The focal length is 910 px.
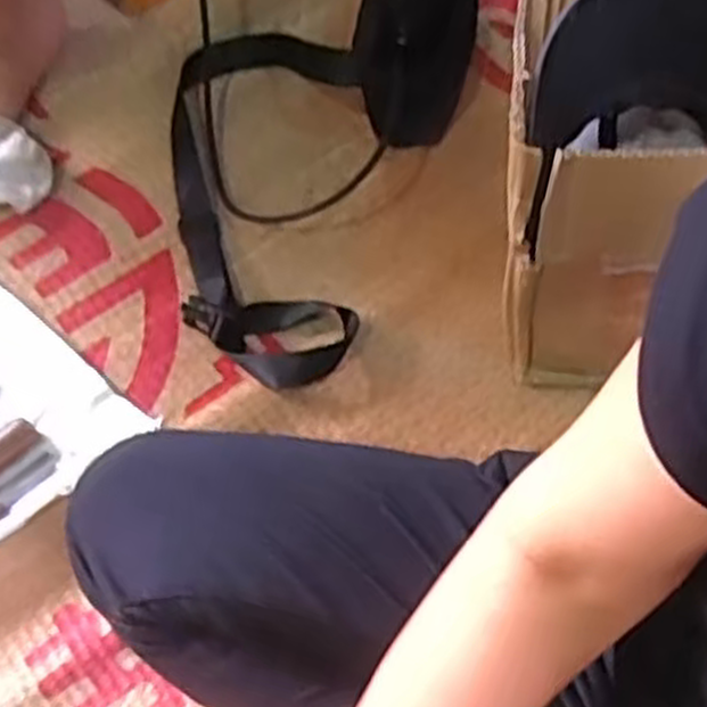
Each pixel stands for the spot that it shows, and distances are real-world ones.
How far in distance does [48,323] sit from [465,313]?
31.3cm

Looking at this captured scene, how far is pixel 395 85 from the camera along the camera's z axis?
0.743 meters

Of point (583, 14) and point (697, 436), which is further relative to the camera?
point (583, 14)

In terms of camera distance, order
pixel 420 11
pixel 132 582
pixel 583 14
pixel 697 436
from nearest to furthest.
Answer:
pixel 697 436, pixel 132 582, pixel 583 14, pixel 420 11

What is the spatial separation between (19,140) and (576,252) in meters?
0.447

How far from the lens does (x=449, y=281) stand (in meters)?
0.729

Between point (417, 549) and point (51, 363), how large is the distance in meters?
0.348

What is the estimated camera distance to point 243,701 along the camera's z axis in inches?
19.04

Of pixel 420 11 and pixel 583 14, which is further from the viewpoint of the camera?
pixel 420 11

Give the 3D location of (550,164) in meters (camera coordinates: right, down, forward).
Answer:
(0.103, -0.094, 0.503)

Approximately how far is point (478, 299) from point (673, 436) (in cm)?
45.5

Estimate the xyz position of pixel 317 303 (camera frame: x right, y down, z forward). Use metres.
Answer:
(-0.027, -0.033, 0.711)

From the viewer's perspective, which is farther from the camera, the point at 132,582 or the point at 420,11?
the point at 420,11

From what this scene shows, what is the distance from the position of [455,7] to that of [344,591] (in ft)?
1.590

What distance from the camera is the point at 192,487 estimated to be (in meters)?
0.511

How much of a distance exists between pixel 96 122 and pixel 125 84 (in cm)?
4.3

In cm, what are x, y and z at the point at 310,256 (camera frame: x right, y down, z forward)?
(-3.3, -6.9, 74.1)

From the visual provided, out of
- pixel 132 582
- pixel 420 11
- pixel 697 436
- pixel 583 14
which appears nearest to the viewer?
pixel 697 436

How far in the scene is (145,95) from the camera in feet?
2.688

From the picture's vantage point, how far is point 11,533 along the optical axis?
1.969ft

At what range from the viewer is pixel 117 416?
0.672 m

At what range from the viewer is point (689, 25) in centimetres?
54.0

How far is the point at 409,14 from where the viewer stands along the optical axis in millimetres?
713
